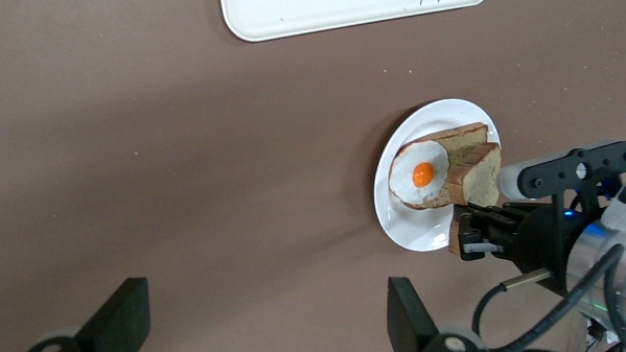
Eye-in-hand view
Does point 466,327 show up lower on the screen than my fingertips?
yes
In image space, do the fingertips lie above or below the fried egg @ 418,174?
below
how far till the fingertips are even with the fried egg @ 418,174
15.3 inches
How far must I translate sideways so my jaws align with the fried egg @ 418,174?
right by 7.0 inches
